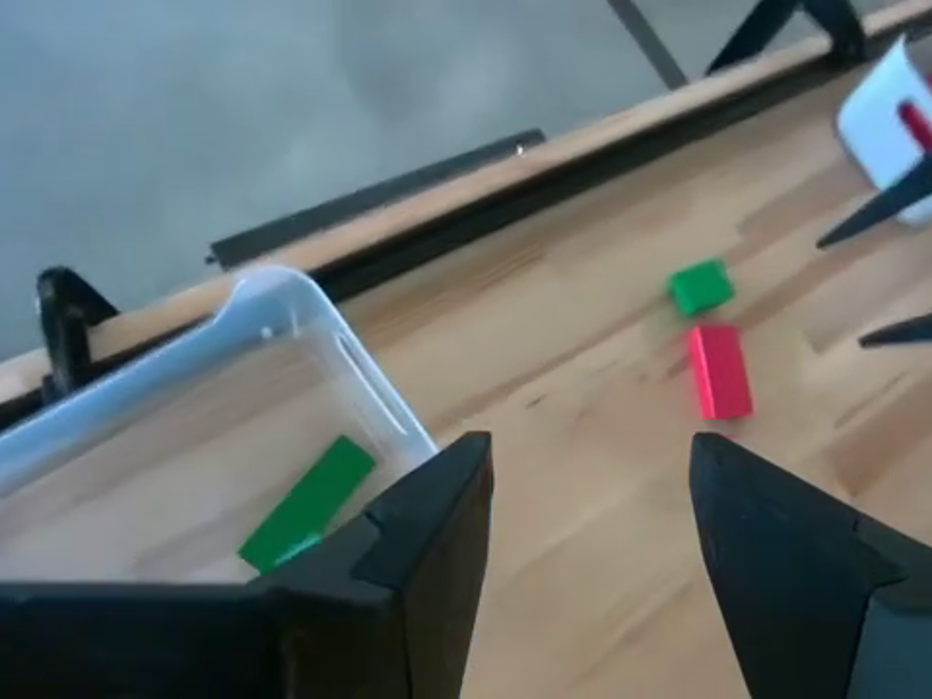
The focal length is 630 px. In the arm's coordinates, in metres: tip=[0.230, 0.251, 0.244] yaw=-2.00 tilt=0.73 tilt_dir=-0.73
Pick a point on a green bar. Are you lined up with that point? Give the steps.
Green bar: at (307, 499)
Spot straight below the gripper: (444, 544)
Gap right in the image ≈ -0.073 m
Gap up in the image ≈ 0.020 m
Image right, in the arm's axes = (cos(yaw), sin(yaw)) = (cos(-2.00), sin(-2.00)) = (-0.416, -0.909)
Image up, in the arm's axes = (-sin(yaw), cos(yaw)) = (0.909, -0.416)
Move = gap right × image right + gap up × image up = -0.073 × (-0.416, -0.909) + 0.020 × (0.909, -0.416) = (0.049, 0.058) m
Goal = tip + move = (0.230, 0.251) + (0.049, 0.058) = (0.279, 0.309) m
Length of the move = √(0.049² + 0.058²) = 0.076 m
Lined up (within 0.02 m)? 0.076 ≥ 0.02, so no
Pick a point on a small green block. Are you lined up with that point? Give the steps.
Small green block: at (699, 288)
Spot straight below the gripper: (444, 544)
Gap right in the image ≈ 0.158 m
Gap up in the image ≈ 0.164 m
Image right, in the arm's axes = (cos(yaw), sin(yaw)) = (cos(-2.00), sin(-2.00)) = (-0.416, -0.909)
Image up, in the arm's axes = (-sin(yaw), cos(yaw)) = (0.909, -0.416)
Move = gap right × image right + gap up × image up = 0.158 × (-0.416, -0.909) + 0.164 × (0.909, -0.416) = (0.083, -0.212) m
Goal = tip + move = (0.230, 0.251) + (0.083, -0.212) = (0.313, 0.039) m
Length of the move = √(0.083² + (-0.212)²) = 0.228 m
Lined up (within 0.02 m)? 0.228 ≥ 0.02, so no
